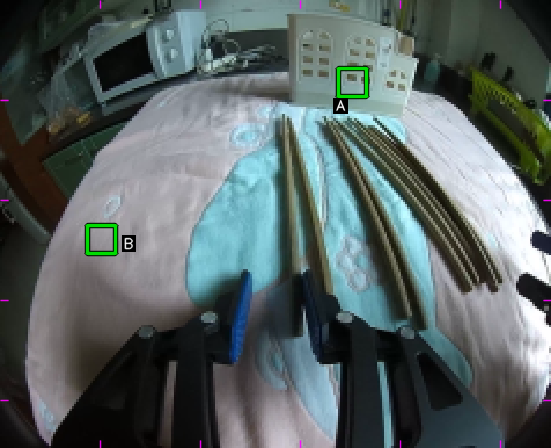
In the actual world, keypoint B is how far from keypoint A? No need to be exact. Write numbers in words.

thirty-five centimetres

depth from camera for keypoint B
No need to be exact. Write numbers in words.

fourteen centimetres

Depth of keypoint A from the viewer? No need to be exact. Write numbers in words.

twenty-four centimetres

